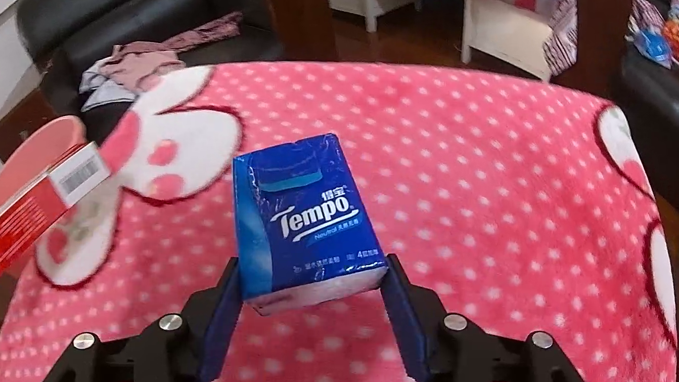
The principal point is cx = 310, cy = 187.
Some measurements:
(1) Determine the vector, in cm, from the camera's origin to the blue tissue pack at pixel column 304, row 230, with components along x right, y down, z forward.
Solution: (-0.3, 1.8, 11.4)
